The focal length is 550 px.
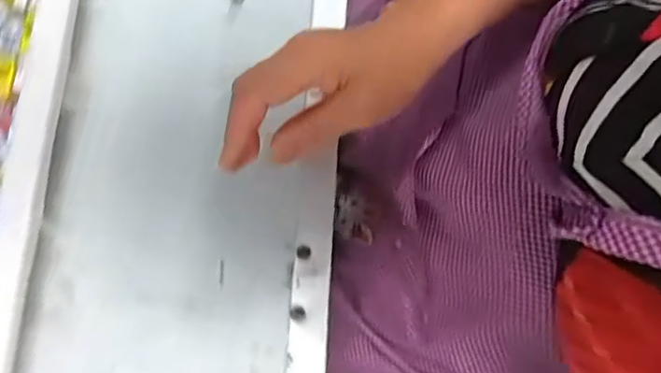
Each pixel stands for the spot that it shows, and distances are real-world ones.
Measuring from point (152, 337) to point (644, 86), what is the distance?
0.305m

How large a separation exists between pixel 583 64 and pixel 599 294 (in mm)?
98

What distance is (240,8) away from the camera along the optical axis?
1.307 feet

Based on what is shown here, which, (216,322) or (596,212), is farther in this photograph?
(216,322)

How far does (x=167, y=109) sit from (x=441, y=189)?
7.73 inches

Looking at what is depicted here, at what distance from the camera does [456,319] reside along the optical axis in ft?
1.248

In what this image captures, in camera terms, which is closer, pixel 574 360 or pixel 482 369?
pixel 574 360

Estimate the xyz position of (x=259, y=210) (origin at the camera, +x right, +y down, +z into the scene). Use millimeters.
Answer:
(-49, 16, 372)

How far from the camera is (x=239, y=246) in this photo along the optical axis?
36.9 centimetres

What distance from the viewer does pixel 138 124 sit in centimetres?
36.0

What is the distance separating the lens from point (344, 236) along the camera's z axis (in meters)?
0.442

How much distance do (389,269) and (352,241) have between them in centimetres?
3.8

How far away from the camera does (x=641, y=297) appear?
0.751ft

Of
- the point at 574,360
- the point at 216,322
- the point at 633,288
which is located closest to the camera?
the point at 633,288

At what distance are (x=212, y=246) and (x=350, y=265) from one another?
120 millimetres

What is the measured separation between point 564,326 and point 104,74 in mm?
306

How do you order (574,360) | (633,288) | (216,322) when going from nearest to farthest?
(633,288), (574,360), (216,322)

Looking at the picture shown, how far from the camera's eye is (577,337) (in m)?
0.253

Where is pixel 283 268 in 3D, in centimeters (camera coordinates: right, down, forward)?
(-3.2, 5.5, 36.8)

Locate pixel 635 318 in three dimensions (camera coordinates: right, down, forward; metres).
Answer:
(0.119, 0.051, 0.230)

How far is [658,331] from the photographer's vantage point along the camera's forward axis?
0.730 ft

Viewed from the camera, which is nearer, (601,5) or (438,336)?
(601,5)

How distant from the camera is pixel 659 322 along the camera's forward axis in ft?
0.731
